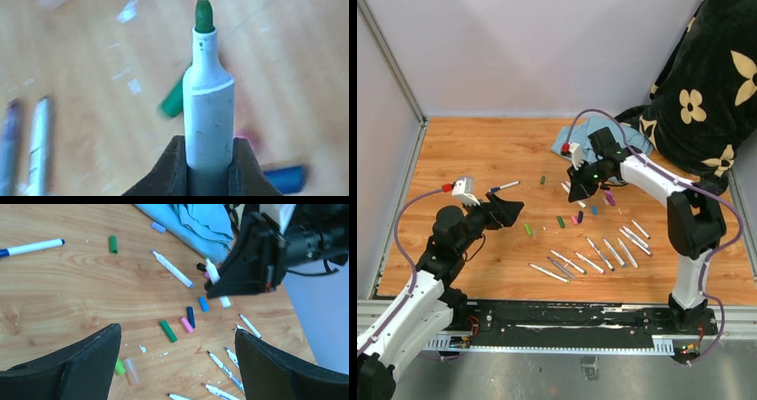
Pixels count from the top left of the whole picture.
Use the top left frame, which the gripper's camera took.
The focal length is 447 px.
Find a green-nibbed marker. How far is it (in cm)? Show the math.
Location: (208, 106)
Endpoints: (185, 148), (232, 148)
Size in the image = 232 - 185 = 47 px
Real size: about 1.2 cm
Distance = focal length * real size / size in the image = 447 * 1.2 / 47 = 11.4 cm
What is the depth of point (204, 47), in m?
0.103
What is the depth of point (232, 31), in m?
0.230
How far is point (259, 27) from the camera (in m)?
0.225
